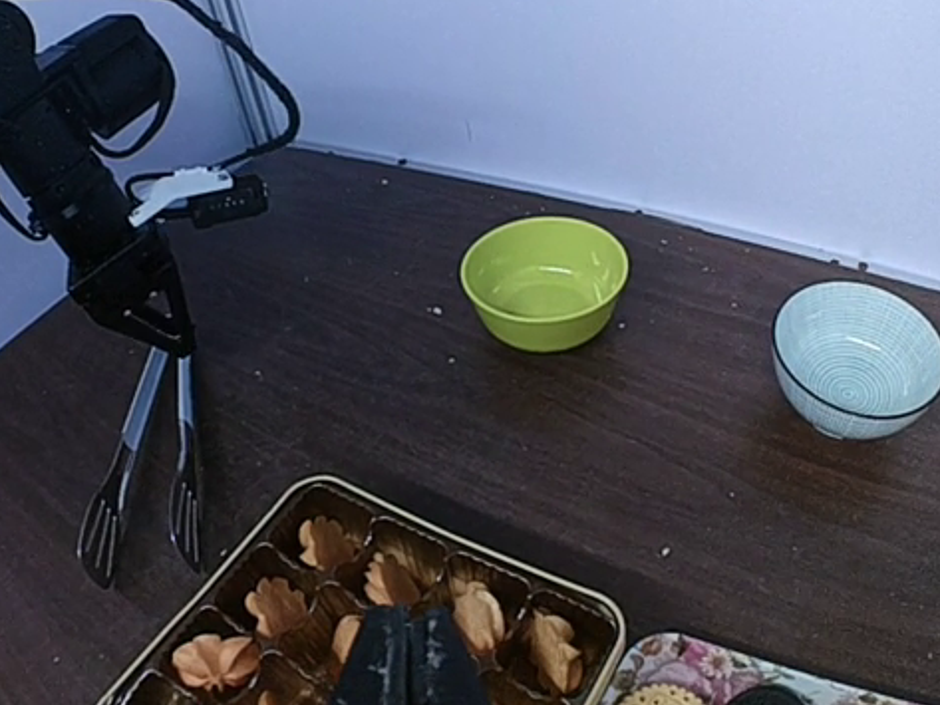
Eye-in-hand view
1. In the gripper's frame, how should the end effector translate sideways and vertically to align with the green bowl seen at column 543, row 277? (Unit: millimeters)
105 millimeters to the right / 113 millimeters down
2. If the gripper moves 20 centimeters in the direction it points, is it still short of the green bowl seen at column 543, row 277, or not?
yes
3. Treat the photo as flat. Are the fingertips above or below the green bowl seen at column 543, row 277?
below
